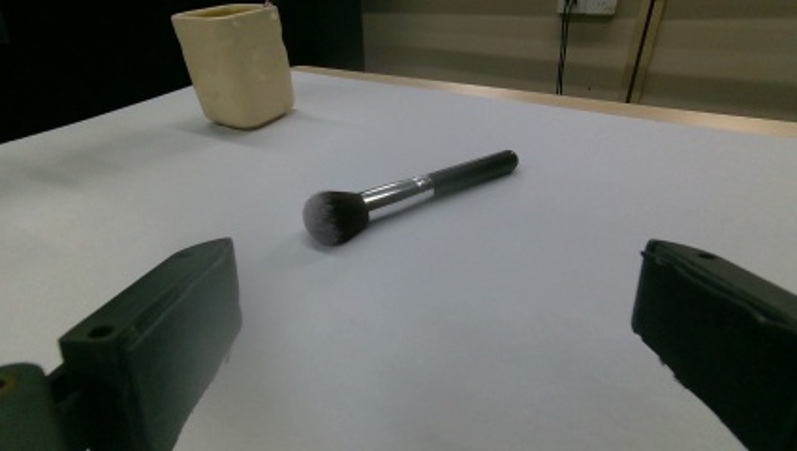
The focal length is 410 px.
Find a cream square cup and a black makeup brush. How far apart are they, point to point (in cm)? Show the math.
Cream square cup: at (235, 62), depth ≈ 38.5 cm
Black makeup brush: at (405, 196), depth ≈ 27.4 cm
Gap across the image ≈ 20.7 cm
Depth gap = 38.5 − 27.4 = 11.1 cm
Total distance = √(gap across the image² + depth gap²) = √(20.7² + 11.1²) = 23.5 cm
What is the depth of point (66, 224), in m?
0.300
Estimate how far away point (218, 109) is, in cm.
41.9
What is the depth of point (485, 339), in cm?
18.8
